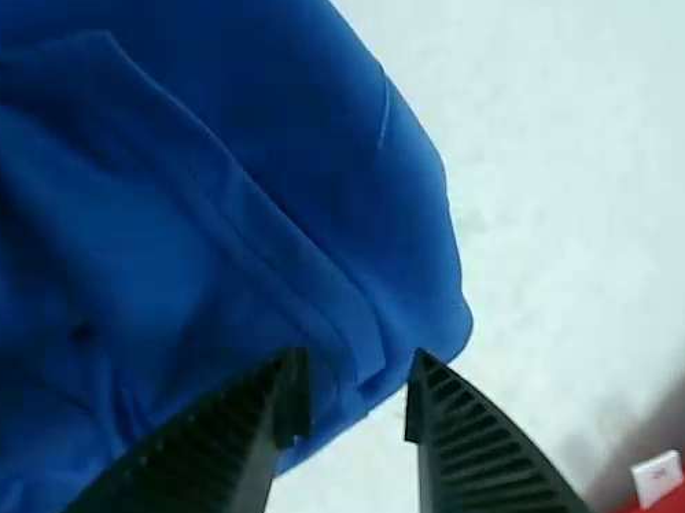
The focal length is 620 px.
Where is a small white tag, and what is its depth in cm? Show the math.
Location: (658, 473)
Endpoints: (636, 488), (681, 469)
Apparent span = √((681 − 636)² + (488 − 469)²) = 49 px
Physical span ≈ 1.5 cm
Depth = focal length × physical span / apparent span = 620 × 1.5 / 49 = 19.0 cm
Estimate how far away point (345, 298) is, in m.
0.162
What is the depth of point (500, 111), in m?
0.194
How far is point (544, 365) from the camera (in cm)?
19.7
